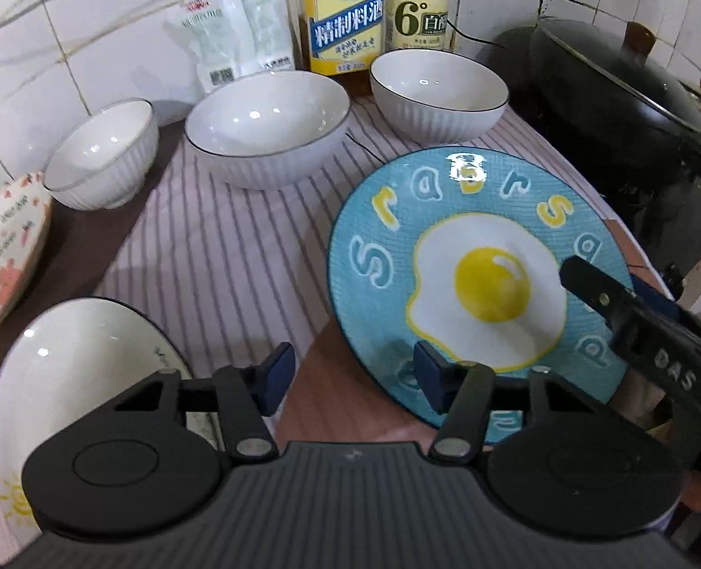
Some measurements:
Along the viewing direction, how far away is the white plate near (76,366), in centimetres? around 17.0 centimetres
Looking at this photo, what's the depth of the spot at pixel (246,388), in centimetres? around 8.6 centimetres
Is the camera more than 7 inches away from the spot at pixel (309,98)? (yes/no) yes
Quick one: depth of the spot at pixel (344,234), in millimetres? around 194 millimetres
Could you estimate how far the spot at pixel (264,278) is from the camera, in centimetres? around 21.6 centimetres
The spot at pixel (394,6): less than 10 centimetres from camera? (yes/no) no
